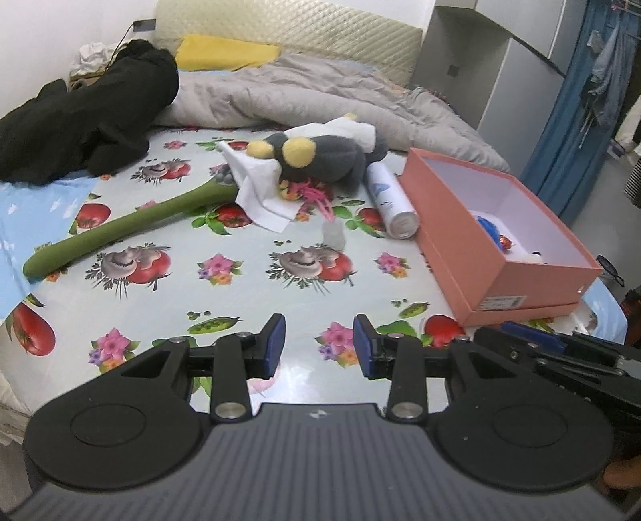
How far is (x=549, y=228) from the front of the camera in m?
0.503

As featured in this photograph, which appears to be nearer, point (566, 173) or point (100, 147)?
point (100, 147)

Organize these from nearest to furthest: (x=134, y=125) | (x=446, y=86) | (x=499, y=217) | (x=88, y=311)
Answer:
(x=88, y=311), (x=134, y=125), (x=499, y=217), (x=446, y=86)

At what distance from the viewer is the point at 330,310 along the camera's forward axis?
0.357 meters

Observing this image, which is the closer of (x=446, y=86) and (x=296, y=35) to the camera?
(x=296, y=35)

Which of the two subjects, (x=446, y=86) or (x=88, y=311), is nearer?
(x=88, y=311)

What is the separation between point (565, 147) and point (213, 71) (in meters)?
2.585

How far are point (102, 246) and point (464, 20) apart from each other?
2.480 m

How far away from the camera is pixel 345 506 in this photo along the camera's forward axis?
0.114 feet

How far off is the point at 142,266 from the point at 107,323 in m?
0.097

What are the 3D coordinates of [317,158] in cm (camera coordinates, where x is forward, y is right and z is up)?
(47.5, -0.4, 15.1)

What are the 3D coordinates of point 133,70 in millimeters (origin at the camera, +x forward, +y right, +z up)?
(485, -419, 407)

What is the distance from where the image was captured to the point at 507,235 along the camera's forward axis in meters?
0.615

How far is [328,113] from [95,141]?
0.584 m

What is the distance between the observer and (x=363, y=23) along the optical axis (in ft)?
5.173

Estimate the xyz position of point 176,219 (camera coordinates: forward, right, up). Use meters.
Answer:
(0.430, -0.224, 0.050)

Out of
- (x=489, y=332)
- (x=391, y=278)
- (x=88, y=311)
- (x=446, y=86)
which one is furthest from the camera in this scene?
(x=446, y=86)

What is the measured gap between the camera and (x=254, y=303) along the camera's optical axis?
0.344 metres

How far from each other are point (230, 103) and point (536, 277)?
2.524 ft

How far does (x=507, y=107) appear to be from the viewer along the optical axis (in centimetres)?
168.7

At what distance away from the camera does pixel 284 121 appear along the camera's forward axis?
0.743m

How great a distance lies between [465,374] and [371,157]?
59.4cm

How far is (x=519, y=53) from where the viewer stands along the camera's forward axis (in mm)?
1378
